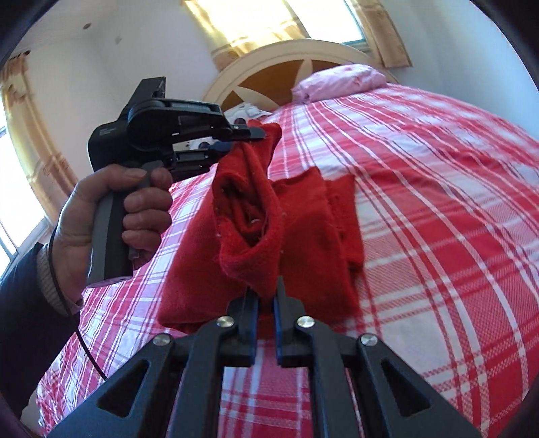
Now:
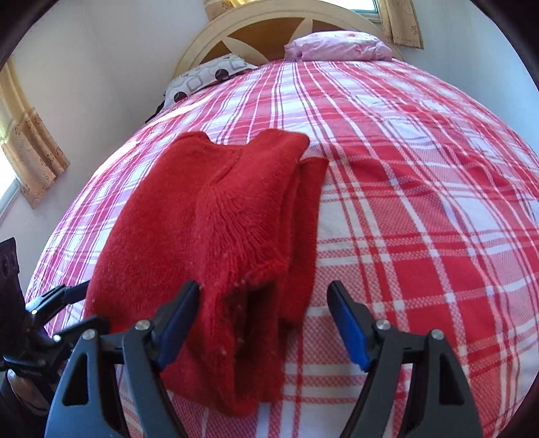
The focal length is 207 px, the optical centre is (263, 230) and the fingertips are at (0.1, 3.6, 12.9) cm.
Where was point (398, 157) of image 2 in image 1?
[404, 165]
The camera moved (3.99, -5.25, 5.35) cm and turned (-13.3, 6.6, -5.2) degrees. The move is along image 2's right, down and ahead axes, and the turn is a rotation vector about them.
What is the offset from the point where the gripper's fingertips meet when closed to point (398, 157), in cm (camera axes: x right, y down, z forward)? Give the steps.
Same point in image 1: (404, 165)
Lens distortion: noticeable, but triangulation still works here
Corrected for the turn = (404, 165) rotated by (13.3, -6.6, 5.2) degrees = (390, 127)
Shift in y = 127 - 157 = -30 px
Pixels from centre = 127 - 230 = -103 px
Depth = (focal length * move down - pixels from centre * move ahead) / shift = (207 * (-5.25) - (-103) * 5.35) / (-30) = (-1086.75 - (-551.05)) / (-30) = -535.7 / (-30) = 17.9 cm
Right of the camera ≈ 14.6 cm
Down from the camera ≈ -7.9 cm
From the fingertips = (right, down, depth) - fingertips = (14.6, -7.9, 17.9) - (0.1, 3.6, 12.9) = (14.5, -11.5, 5.0) cm
Would closing now pinch that exact spot? no
